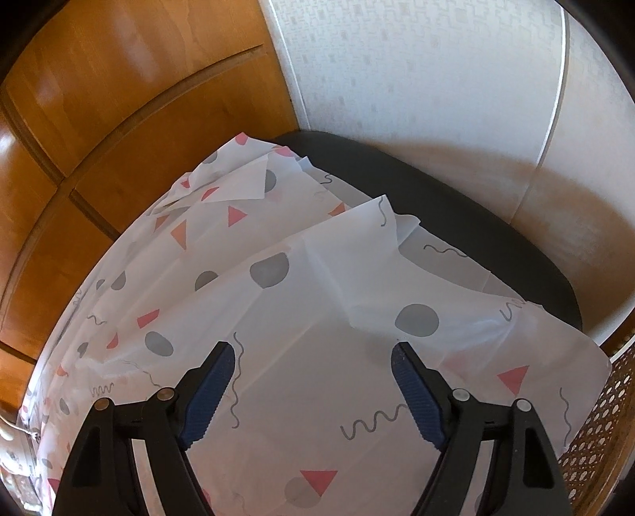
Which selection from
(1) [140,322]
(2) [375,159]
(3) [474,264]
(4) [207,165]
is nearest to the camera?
(3) [474,264]

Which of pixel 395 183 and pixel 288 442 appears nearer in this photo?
pixel 288 442

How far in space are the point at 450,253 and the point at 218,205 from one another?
0.843 feet

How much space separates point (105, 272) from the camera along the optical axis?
29.1cm

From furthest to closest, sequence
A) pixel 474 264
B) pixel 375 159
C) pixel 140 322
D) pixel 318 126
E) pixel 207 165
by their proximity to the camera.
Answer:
pixel 318 126 → pixel 375 159 → pixel 207 165 → pixel 140 322 → pixel 474 264

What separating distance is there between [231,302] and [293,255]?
0.200 ft

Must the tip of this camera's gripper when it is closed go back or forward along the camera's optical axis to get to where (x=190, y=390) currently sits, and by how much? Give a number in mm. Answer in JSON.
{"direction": "back", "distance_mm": 56}

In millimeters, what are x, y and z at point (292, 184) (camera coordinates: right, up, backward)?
(-24, 112, -281)

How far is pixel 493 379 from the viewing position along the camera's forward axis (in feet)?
0.453

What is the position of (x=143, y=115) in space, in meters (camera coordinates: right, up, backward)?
(-0.238, 0.228, -0.225)

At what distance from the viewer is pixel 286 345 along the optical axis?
0.191 metres

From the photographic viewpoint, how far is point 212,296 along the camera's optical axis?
18.1 cm

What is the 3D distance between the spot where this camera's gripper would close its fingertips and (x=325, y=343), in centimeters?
6.1

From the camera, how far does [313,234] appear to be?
172 millimetres

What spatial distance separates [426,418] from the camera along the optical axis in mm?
69

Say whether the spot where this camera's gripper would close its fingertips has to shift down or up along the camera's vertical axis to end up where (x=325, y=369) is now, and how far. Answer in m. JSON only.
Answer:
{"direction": "down", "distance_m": 0.035}

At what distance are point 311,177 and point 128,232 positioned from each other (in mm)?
297

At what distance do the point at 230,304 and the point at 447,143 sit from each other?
0.959 ft

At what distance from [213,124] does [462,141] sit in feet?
1.161

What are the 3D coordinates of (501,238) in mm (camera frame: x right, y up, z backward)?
(203, 41, -202)

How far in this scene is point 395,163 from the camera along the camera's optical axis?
0.944ft

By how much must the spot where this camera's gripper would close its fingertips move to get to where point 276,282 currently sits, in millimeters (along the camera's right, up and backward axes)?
(-27, 32, -47)

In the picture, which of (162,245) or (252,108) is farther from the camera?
(252,108)

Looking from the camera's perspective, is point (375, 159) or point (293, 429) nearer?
point (293, 429)

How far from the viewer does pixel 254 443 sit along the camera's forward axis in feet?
0.525

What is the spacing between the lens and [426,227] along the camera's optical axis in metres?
0.226

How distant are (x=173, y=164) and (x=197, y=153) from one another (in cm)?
4.3
